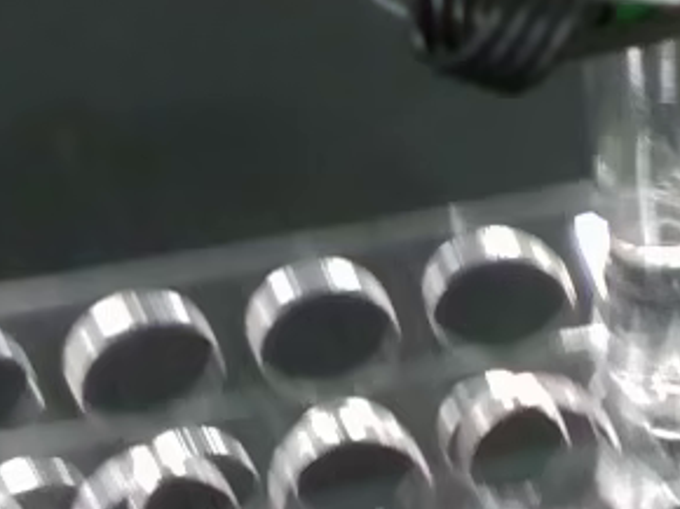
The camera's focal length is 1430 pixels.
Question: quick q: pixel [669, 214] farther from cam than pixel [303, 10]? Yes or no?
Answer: no

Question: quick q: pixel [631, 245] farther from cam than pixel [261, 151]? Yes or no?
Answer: no

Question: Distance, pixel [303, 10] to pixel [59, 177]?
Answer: 7.0 centimetres

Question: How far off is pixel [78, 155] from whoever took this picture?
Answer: 31.5 centimetres

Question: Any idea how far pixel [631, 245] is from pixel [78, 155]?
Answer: 15.4 centimetres

